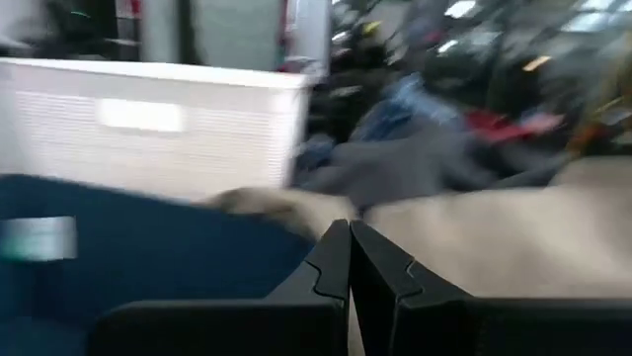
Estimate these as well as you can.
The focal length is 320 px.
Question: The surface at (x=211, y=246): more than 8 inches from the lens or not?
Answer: Yep

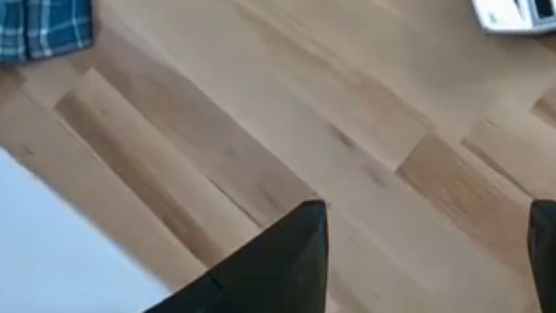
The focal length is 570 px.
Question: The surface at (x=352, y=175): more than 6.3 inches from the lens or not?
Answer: Yep

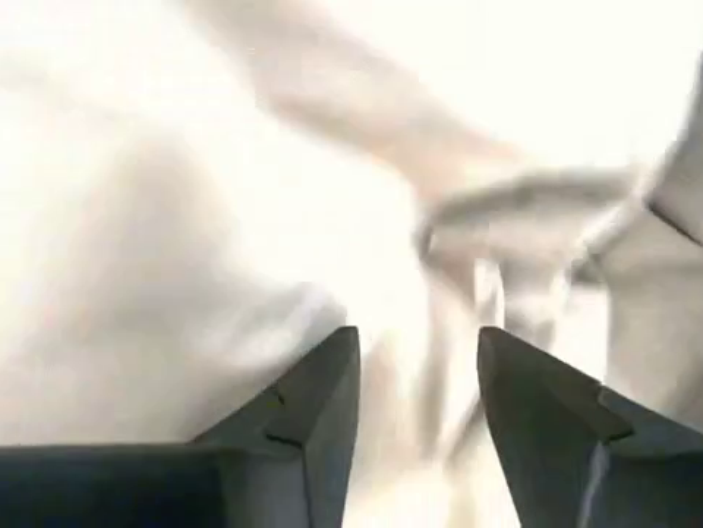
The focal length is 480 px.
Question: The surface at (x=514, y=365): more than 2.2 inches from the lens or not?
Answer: Yep

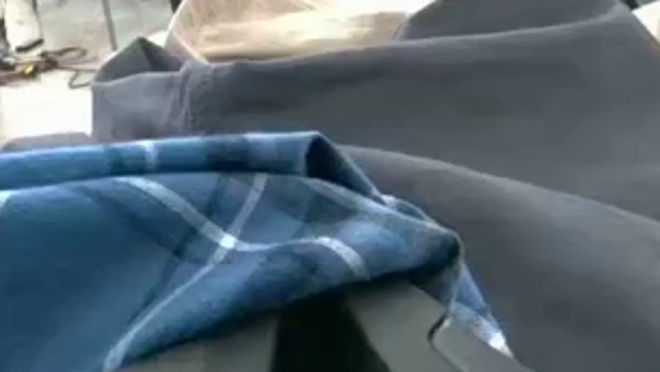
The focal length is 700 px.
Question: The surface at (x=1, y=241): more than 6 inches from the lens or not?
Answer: Nope

